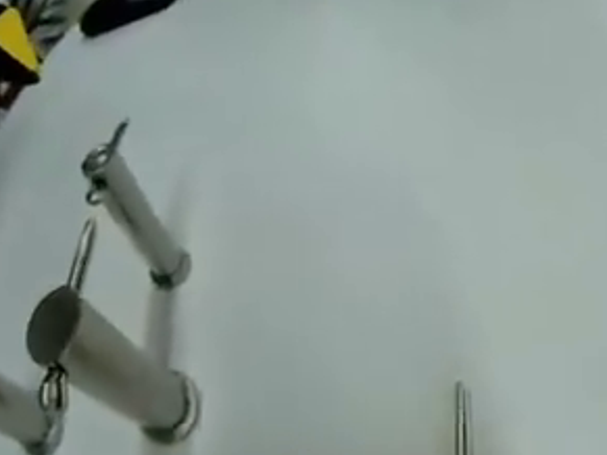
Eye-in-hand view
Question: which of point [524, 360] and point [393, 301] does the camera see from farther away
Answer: Point [393, 301].

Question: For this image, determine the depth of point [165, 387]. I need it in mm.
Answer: About 127 millimeters.

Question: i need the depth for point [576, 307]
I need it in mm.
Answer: About 134 millimeters.

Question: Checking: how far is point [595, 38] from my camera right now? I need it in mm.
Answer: About 260 millimeters.

